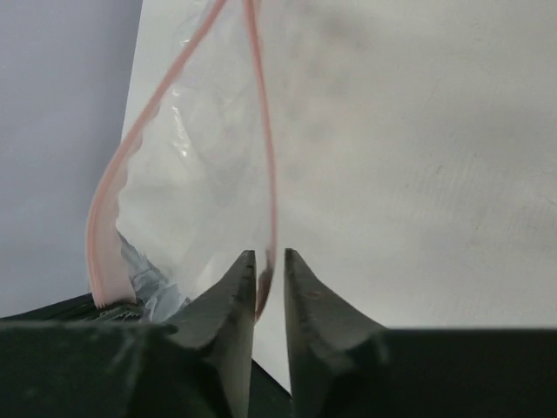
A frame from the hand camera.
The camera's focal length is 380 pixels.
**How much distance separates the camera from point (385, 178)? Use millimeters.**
That's 279 millimeters.

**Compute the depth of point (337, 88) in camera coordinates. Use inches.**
12.2 inches from the camera.

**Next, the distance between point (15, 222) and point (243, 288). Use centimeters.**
Approximately 65.1 centimeters.

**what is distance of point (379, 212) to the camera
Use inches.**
Its depth is about 11.1 inches.

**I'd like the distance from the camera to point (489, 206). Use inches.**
Point (489, 206) sits about 9.0 inches away.

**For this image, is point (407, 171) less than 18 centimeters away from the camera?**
No.

